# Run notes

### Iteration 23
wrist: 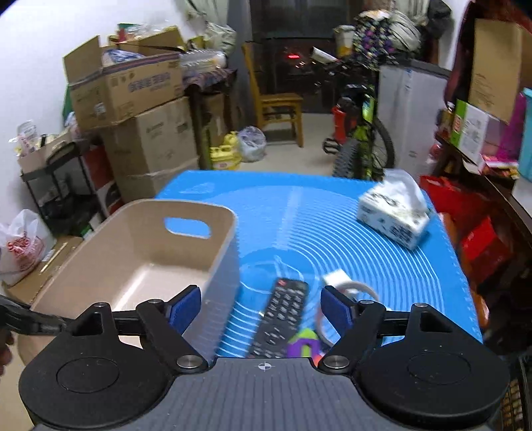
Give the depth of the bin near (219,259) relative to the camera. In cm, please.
Roughly 24.6 cm.


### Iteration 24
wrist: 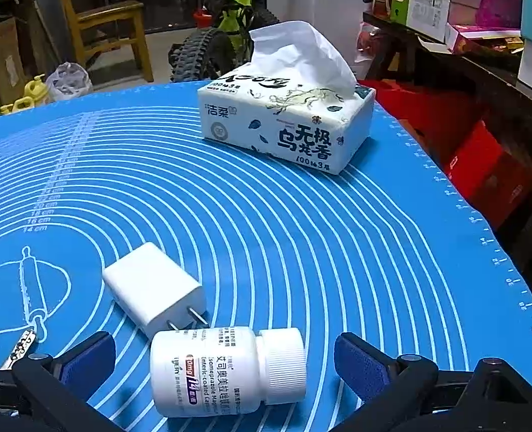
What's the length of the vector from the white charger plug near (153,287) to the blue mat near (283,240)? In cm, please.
I get 9.1 cm.

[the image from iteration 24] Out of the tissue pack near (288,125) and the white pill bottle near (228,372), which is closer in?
The white pill bottle.

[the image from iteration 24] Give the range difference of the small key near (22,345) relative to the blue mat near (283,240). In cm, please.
Roughly -7.4 cm.

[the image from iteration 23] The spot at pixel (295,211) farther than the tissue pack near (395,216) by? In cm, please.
11.2 cm behind.

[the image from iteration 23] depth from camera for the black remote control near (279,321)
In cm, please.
Depth: 29.3 cm.

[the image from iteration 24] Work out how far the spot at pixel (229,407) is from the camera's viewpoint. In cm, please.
It's 13.0 cm away.

